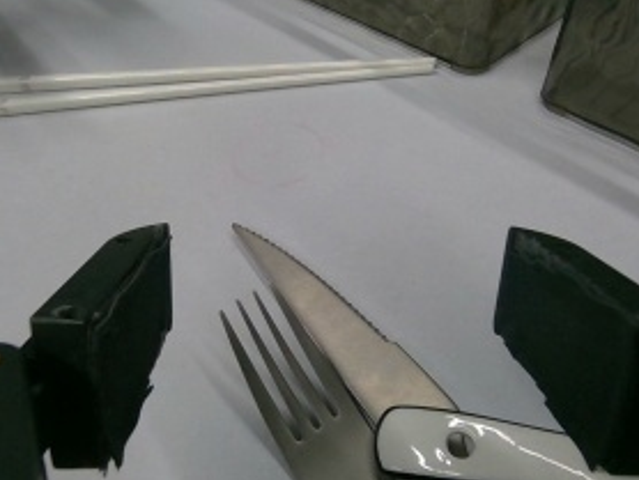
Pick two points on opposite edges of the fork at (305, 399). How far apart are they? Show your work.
Actual span ~ 2.3 cm
Opposite edges: (265, 420), (341, 382)
Apparent span = sqrt((341 - 265)**2 + (420 - 382)**2) = 85 px
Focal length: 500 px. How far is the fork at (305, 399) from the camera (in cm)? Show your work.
Depth = focal length * actual span / apparent span = 500 * 2.3 / 85 = 13.5 cm
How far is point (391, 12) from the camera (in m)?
0.246
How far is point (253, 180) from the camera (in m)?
0.202
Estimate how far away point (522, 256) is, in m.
0.092
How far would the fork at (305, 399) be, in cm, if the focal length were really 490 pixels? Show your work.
Depth = focal length * actual span / apparent span = 490 * 2.3 / 85 = 13.3 cm
